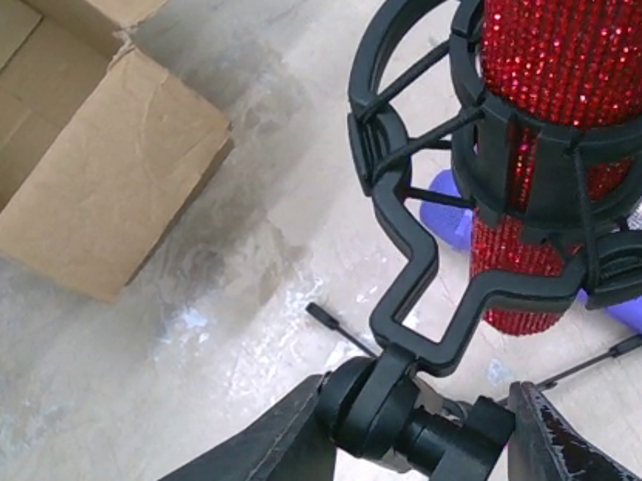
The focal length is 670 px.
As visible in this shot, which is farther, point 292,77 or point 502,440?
point 292,77

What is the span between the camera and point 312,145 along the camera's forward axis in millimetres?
476

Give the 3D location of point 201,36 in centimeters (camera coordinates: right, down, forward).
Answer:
(-8.2, -14.7, 51.9)

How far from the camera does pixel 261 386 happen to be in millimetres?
445

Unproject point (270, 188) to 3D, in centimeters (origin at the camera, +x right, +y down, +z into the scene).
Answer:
(-3.2, -3.5, 47.6)

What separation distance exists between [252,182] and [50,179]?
5.81 inches

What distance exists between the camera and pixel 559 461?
0.289 ft

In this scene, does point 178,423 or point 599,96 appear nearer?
point 599,96

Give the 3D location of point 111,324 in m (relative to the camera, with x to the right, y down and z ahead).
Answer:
(-0.137, 0.058, 0.482)

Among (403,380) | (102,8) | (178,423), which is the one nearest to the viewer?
(403,380)

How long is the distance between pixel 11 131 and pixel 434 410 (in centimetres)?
48.4

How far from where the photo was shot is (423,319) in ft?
1.401

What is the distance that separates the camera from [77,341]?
19.11 inches

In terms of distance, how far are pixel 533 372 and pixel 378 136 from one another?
0.297 metres

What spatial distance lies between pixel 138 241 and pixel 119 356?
0.437 feet

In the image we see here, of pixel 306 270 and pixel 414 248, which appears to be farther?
pixel 306 270

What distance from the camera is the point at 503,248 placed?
160 millimetres

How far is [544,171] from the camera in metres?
0.129

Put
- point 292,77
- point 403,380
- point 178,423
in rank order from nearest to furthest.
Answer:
point 403,380 → point 178,423 → point 292,77

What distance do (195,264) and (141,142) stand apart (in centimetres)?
12.9

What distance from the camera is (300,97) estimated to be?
48.7 cm

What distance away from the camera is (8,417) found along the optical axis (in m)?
0.485

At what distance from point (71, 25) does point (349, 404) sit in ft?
1.457
